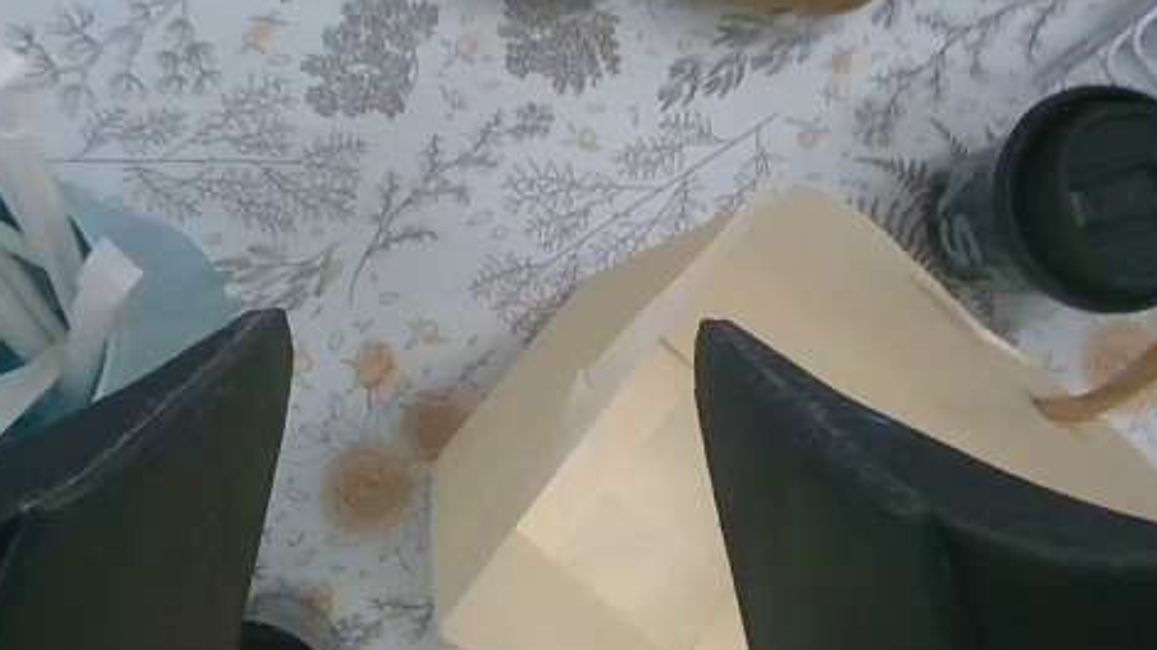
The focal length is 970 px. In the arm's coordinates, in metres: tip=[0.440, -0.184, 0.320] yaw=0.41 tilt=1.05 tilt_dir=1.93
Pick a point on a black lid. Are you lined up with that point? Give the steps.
Black lid: at (1116, 200)
Going straight down, the gripper lands at: (438, 367)
Error right in the image ≈ 0.252 m
Error up in the image ≈ 0.061 m
Image right, in the arm's axes = (cos(yaw), sin(yaw)) = (cos(0.41), sin(0.41)) = (0.917, 0.399)
Image up, in the arm's axes = (-sin(yaw), cos(yaw)) = (-0.399, 0.917)
Move = error right * image right + error up * image up = 0.252 * (0.917, 0.399) + 0.061 * (-0.399, 0.917) = (0.207, 0.156) m
Target = tip + move = (0.440, -0.184) + (0.207, 0.156) = (0.647, -0.028) m
Length of the move = sqrt(0.207^2 + 0.156^2) = 0.259 m
Lined up (within 0.02 m)? 0.259 >= 0.02, so no
